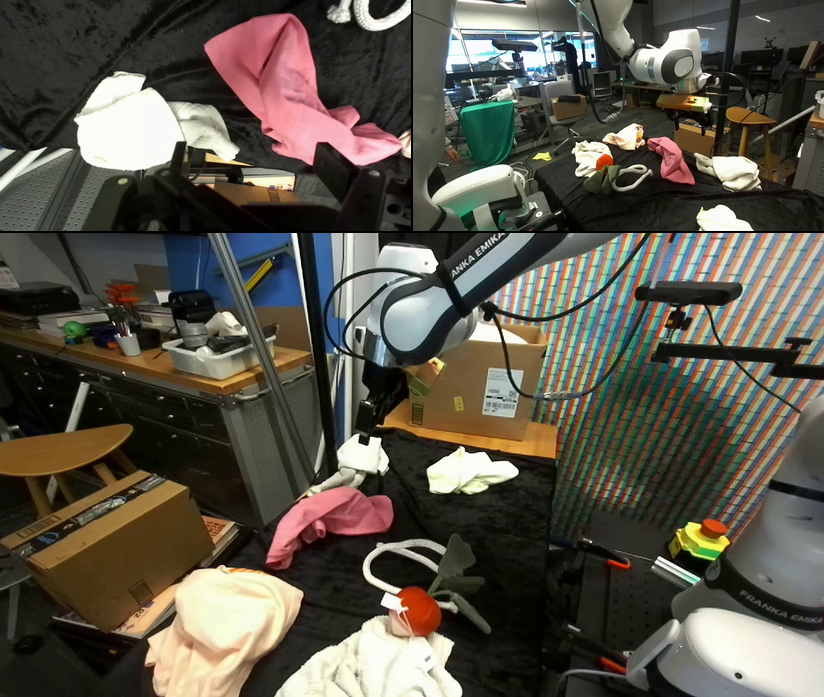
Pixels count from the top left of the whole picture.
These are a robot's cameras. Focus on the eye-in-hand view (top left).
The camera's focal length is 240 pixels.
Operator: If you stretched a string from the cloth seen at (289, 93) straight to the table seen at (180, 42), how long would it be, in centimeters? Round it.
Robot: about 16 cm
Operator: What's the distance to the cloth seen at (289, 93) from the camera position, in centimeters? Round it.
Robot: about 30 cm
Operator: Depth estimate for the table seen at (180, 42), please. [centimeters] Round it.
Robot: about 31 cm
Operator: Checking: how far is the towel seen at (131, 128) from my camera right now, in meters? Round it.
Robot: about 0.31 m
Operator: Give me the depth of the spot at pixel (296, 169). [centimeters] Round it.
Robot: about 42 cm
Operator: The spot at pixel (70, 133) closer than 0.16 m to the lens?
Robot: no
